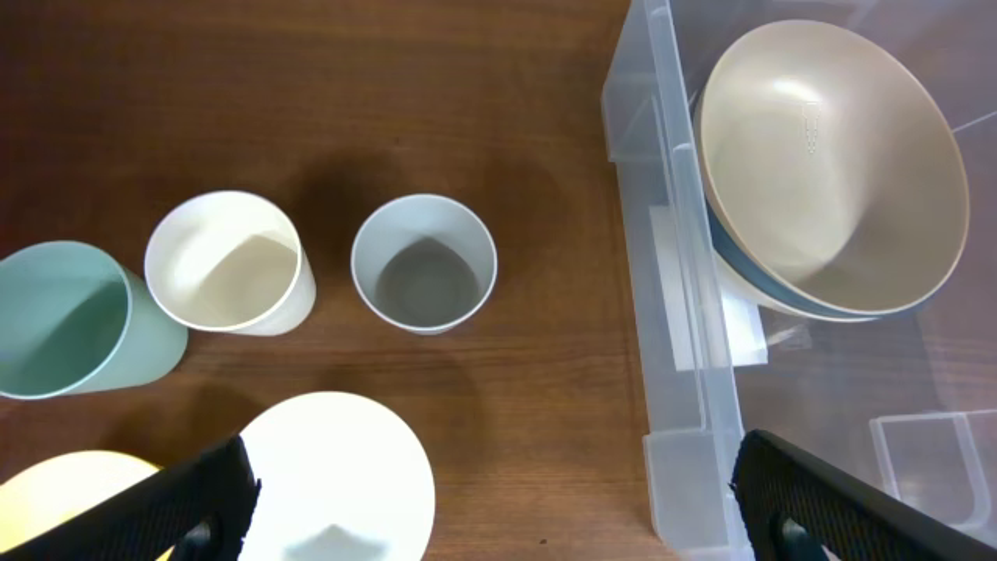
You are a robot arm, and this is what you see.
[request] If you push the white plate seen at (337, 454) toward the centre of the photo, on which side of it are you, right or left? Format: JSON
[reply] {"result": "left"}
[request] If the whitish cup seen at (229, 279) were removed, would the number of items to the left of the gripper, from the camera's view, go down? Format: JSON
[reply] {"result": "yes"}
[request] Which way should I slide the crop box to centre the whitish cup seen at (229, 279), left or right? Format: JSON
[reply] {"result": "left"}
